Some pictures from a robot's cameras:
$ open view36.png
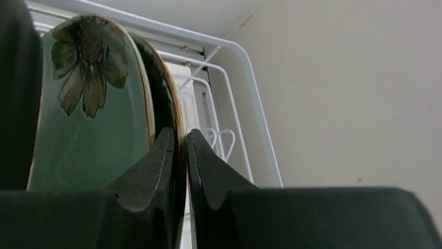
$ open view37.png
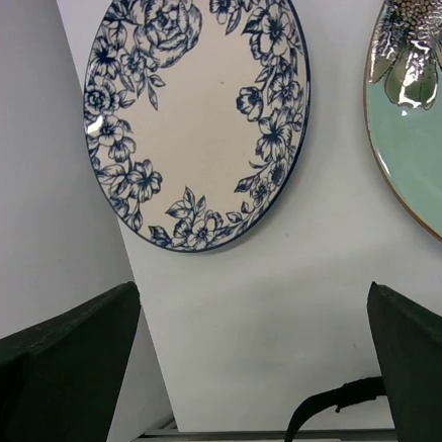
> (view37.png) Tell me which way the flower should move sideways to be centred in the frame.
Left
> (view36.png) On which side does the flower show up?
Left
